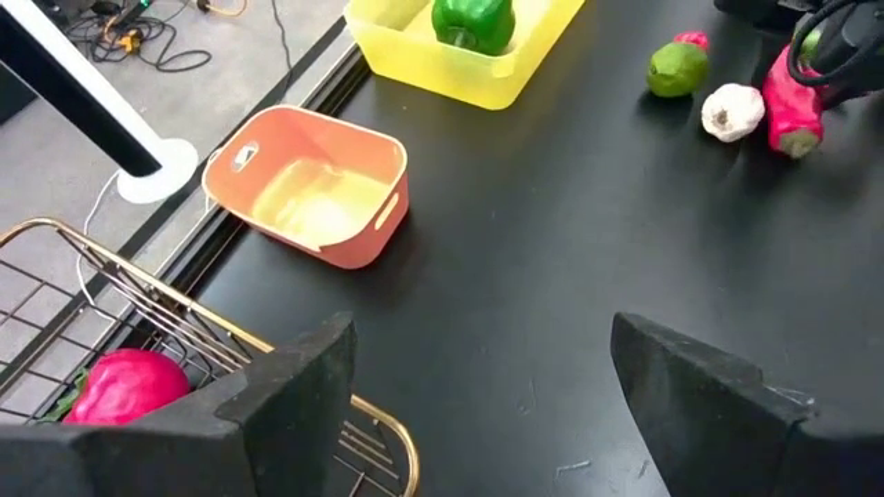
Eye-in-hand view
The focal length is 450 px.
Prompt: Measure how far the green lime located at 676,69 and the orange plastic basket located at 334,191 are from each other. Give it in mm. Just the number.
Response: 313

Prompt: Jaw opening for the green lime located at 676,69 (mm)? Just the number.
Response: 50

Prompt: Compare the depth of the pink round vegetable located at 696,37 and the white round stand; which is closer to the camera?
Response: pink round vegetable

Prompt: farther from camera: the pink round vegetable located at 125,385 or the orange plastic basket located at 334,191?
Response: orange plastic basket

